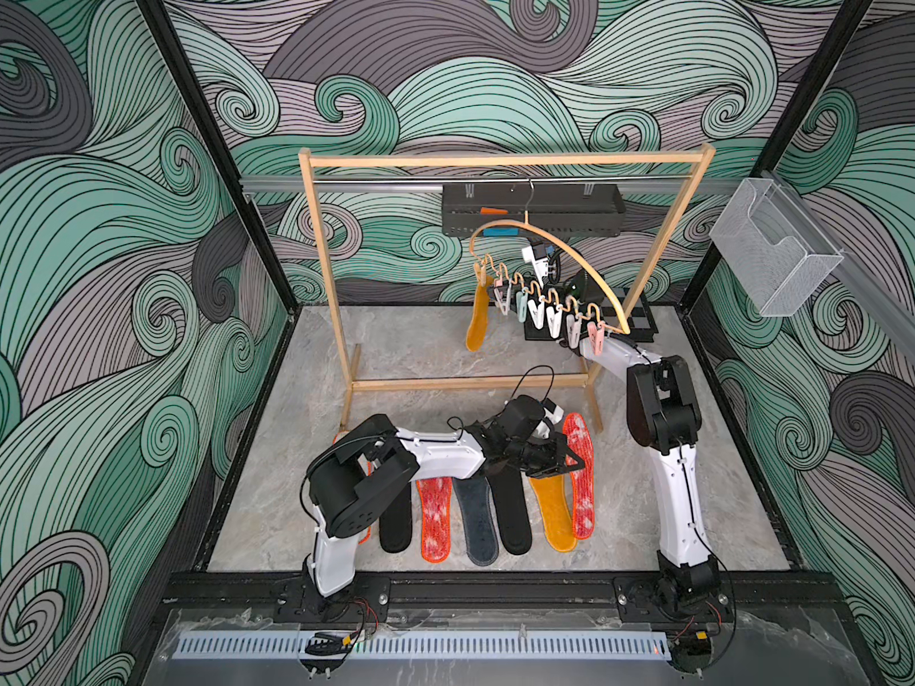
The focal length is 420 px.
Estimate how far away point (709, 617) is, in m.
0.731
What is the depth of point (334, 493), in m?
0.482
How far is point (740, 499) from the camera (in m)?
0.870
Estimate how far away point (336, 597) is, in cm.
63.9
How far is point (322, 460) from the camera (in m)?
0.514
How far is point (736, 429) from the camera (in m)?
1.030
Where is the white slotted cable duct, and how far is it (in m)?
(636, 642), 0.713 m
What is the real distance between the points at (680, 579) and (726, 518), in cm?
27.9
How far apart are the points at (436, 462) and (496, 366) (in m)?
0.578
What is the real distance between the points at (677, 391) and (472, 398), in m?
0.506
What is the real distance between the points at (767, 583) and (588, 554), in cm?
33.4
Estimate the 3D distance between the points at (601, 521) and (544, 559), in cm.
14.2
